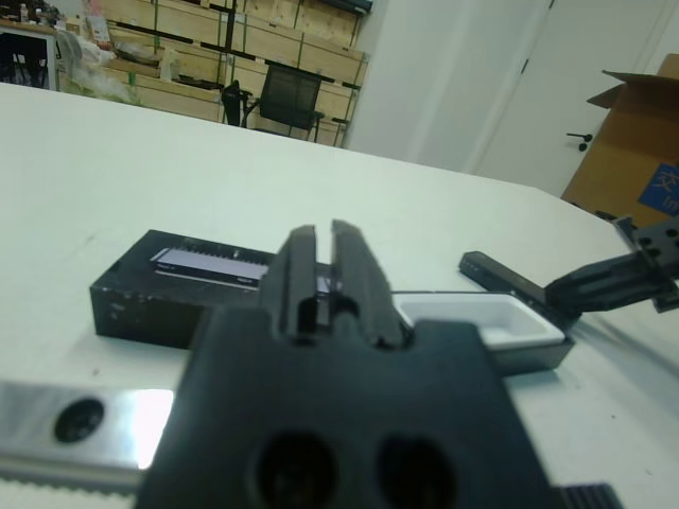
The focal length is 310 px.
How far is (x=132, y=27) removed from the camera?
2.110 metres

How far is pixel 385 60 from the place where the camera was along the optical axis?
2282 millimetres

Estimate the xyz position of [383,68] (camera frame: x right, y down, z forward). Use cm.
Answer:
(46.1, -138.3, 230.0)

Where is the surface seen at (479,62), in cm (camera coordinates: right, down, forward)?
(119.4, -146.7, 234.9)

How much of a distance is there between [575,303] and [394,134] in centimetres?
255.0

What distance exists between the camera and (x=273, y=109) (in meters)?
2.166

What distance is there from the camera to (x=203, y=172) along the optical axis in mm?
338

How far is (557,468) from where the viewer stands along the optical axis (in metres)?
0.127

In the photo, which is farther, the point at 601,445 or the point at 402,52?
the point at 402,52

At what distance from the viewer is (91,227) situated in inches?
7.69

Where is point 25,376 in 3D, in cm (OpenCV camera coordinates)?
(-10.3, 4.2, 10.6)

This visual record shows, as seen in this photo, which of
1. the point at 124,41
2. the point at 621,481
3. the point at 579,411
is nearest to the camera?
the point at 621,481

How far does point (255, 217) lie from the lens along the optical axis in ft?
0.879

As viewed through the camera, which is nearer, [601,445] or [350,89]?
[601,445]

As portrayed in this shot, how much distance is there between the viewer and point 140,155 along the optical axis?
33.3 cm

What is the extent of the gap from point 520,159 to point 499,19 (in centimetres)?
102.1

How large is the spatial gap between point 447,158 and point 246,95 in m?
1.689

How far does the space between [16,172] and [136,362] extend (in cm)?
22.1

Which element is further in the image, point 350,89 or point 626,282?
point 350,89

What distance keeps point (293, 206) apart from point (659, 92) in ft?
7.008

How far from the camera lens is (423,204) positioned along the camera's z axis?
1.473 ft

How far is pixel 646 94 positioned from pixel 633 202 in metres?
0.546

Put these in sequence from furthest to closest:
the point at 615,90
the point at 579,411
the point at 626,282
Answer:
the point at 615,90 → the point at 626,282 → the point at 579,411
